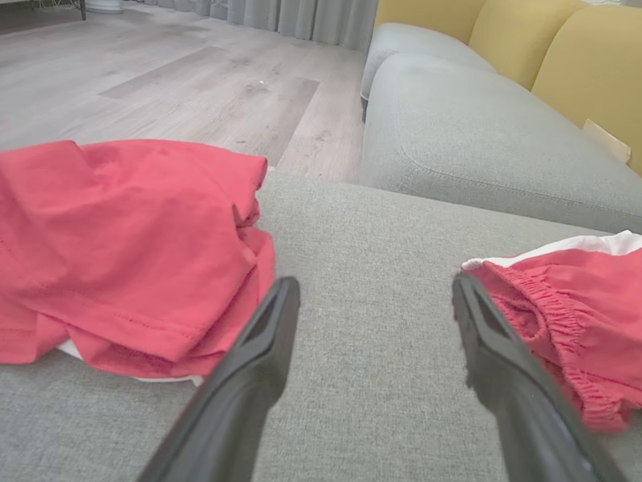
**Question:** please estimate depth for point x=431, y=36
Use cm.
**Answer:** Somewhere near 218.5 cm.

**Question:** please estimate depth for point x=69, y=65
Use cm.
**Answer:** Somewhere near 181.2 cm.

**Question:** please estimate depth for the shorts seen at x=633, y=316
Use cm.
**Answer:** Somewhere near 22.3 cm.

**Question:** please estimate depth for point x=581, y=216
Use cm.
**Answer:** Somewhere near 59.9 cm.

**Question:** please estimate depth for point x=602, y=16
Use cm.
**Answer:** Somewhere near 112.1 cm.

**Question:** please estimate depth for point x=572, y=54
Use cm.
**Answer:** Somewhere near 122.1 cm.

